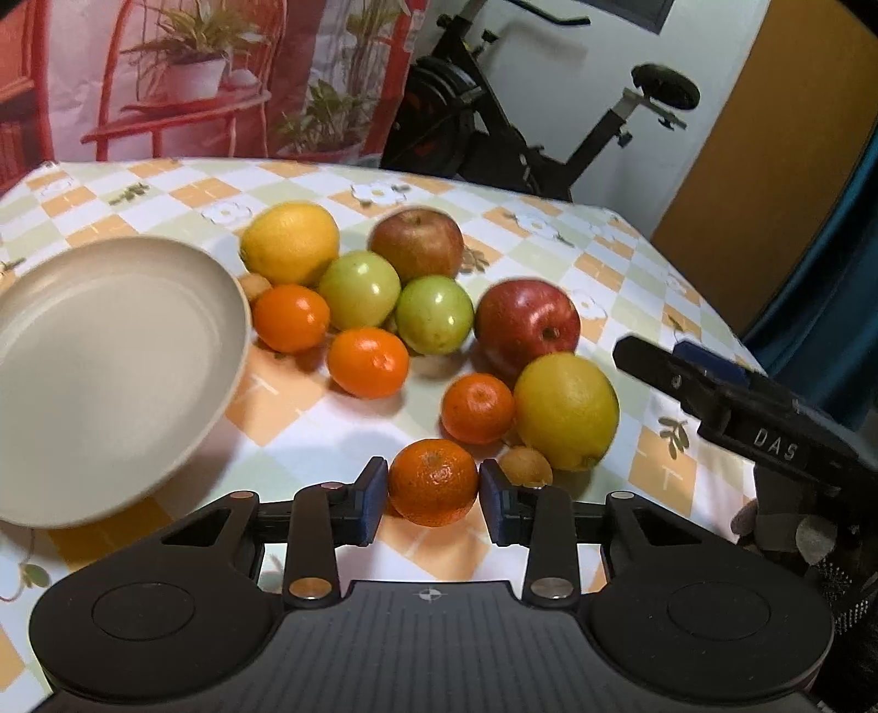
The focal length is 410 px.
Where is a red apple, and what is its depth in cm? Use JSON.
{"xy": [527, 324], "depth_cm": 21.7}
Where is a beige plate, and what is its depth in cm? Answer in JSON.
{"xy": [110, 351], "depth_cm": 17.5}
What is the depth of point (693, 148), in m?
1.007
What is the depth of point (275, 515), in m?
0.093
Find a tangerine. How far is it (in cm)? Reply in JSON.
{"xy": [434, 483], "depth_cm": 14.7}
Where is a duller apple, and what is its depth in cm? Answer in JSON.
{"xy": [417, 242], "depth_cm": 23.7}
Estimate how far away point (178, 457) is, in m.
0.132
